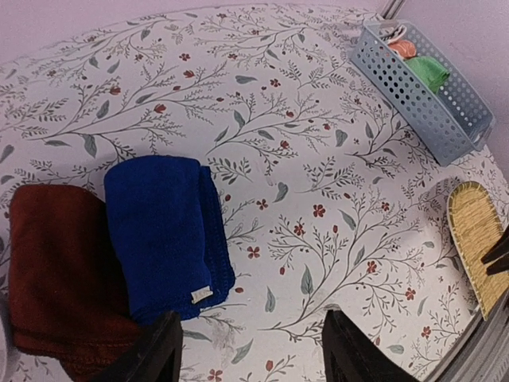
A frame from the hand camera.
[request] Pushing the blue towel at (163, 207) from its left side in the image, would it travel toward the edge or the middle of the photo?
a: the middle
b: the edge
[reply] a
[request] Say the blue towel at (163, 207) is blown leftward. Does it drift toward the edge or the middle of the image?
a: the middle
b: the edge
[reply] b
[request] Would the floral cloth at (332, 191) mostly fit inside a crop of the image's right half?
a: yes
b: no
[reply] a
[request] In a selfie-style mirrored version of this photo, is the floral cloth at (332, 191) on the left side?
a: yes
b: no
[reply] a
